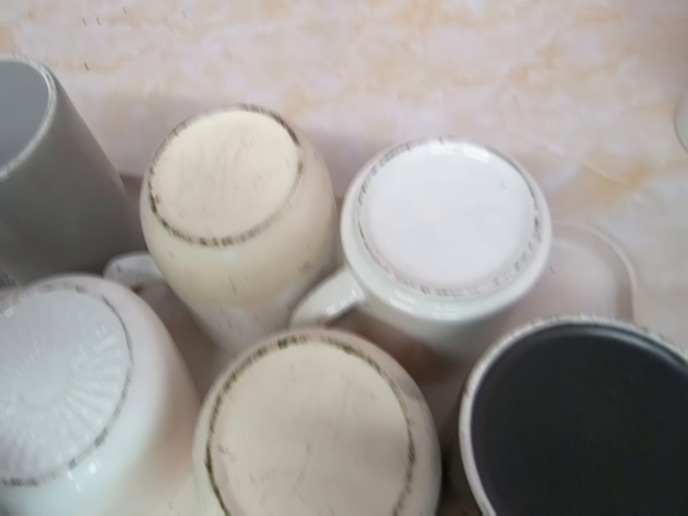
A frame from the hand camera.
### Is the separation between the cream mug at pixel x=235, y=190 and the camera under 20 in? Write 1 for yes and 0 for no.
1

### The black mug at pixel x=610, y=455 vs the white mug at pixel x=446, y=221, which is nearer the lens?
the black mug

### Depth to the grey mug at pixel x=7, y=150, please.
7.8 in

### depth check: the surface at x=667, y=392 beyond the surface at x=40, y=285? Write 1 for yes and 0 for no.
0

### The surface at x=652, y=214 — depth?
12.2 in

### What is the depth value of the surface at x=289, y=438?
6.4 in

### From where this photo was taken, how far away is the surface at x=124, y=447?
6.6 in

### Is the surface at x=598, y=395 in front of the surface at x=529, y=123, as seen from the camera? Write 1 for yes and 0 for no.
1

